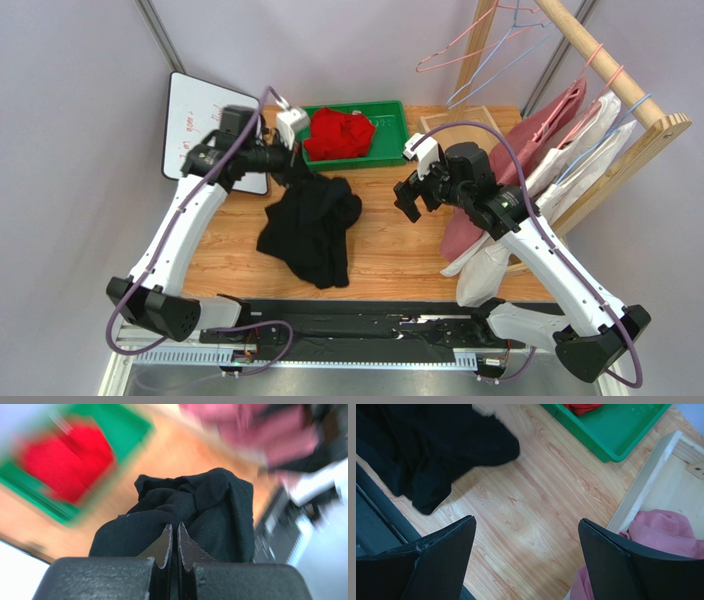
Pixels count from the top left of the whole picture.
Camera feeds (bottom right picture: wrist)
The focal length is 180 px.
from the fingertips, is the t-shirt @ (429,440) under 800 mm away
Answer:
Yes
